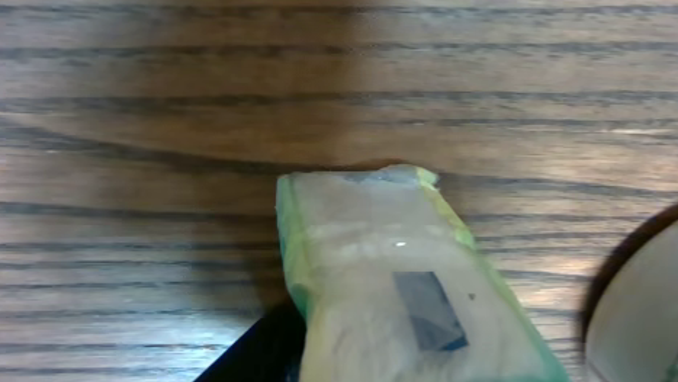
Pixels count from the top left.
distance, fingertips to the crinkled teal-and-white plastic packet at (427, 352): 3.7 cm.
